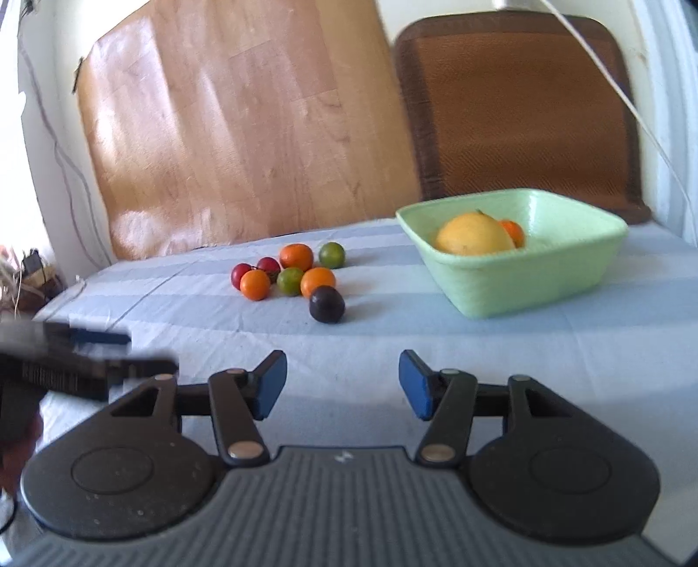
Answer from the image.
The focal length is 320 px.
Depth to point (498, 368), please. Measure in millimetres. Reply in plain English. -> From the viewpoint of this photo, point (498, 368) is 167 millimetres away.
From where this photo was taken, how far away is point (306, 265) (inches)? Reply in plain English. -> From the lens, point (306, 265) is about 14.1 inches away.
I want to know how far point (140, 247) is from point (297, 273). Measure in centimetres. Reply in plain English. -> Point (140, 247) and point (297, 273) are 56.9 centimetres apart.
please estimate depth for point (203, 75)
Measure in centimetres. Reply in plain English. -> From the lens, point (203, 75) is about 47.0 centimetres away.
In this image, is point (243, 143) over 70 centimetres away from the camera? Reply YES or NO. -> NO
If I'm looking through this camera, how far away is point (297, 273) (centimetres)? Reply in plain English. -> In this image, the depth of point (297, 273) is roughly 30.4 centimetres.
